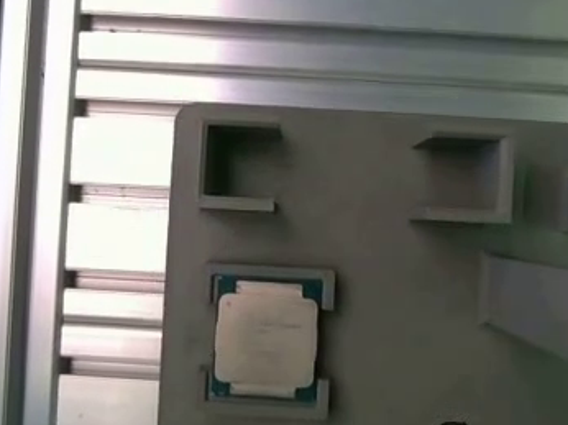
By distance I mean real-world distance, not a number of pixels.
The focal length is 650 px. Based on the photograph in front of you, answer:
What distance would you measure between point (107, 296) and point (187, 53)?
0.119m

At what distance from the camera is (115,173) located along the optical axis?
301 millimetres

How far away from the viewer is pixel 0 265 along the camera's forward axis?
299 mm

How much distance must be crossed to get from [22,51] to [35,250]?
0.093m

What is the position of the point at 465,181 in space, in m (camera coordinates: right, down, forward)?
(0.082, -0.014, 0.296)

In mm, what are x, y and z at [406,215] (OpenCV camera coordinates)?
(55, 1, 296)

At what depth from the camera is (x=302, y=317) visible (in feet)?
0.920

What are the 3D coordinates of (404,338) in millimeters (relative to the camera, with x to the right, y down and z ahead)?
(54, 57, 296)

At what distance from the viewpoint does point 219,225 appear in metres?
0.294

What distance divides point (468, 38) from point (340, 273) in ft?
0.410

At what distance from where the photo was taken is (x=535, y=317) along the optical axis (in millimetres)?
238

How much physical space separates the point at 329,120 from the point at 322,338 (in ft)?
0.323

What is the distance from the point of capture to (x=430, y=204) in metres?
0.296

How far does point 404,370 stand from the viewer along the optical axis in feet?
0.972

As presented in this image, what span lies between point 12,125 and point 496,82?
226mm

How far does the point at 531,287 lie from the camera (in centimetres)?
24.4

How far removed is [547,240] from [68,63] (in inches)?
9.25

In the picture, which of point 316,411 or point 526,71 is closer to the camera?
point 316,411

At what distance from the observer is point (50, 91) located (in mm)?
300
